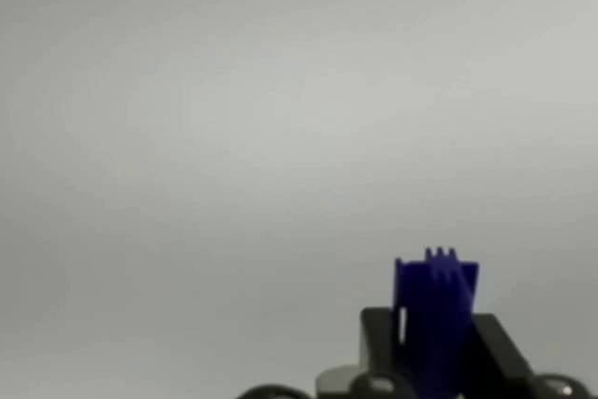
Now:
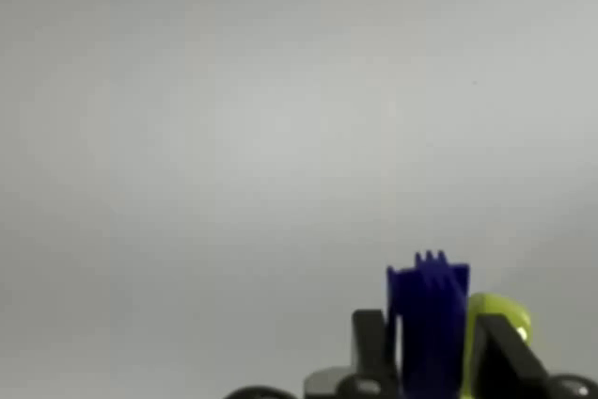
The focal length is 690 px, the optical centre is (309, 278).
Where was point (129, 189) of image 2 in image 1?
[140, 233]
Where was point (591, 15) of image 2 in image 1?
[559, 83]
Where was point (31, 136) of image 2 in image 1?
[52, 183]
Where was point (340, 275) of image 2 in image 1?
[328, 314]
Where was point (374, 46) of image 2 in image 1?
[363, 107]
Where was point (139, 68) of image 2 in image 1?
[150, 122]
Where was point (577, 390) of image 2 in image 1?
on the gripper
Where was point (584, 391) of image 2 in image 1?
on the gripper
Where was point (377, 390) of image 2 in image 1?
on the gripper
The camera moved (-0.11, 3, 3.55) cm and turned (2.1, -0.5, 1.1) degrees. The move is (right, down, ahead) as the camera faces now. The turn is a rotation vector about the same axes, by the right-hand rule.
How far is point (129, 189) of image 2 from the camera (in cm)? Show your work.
Match in image 1: (140, 233)
Lens distortion: small
Corrected for the turn = (140, 233) rotated by (-2.1, 0.5, -1.1) degrees = (146, 262)
Parallax in y = 262 - 189 = 73 px
Pixels from centre = 262 - 278 = -16 px
Depth = (focal length * move down - pixels from centre * move ahead) / parallax = (690 * 3 - (-16) * 3.55) / 73 = (2070 - (-56.8)) / 73 = 2126.8 / 73 = 29.1 cm
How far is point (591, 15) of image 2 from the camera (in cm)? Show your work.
Match in image 1: (559, 83)
Lens distortion: small
Corrected for the turn = (559, 83) rotated by (-2.1, 0.5, -1.1) degrees = (560, 105)
Parallax in y = 105 - 15 = 90 px
Pixels from centre = 105 - 278 = -173 px
Depth = (focal length * move down - pixels from centre * move ahead) / parallax = (690 * 3 - (-173) * 3.55) / 90 = (2070 - (-614.15)) / 90 = 2684.15 / 90 = 29.8 cm
